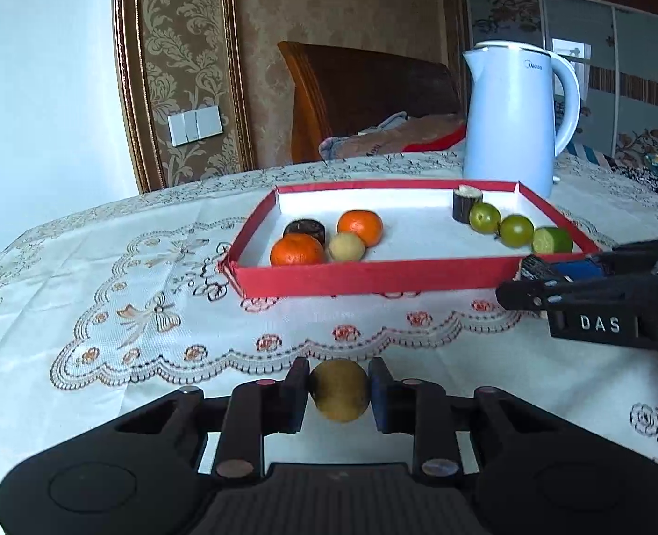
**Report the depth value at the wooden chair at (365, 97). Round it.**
~144 cm

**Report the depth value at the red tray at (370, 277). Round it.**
~26 cm

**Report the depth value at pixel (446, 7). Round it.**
~217 cm

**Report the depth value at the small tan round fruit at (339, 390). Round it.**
~13 cm

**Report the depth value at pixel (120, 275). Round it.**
~34 cm

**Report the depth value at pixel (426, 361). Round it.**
~21 cm

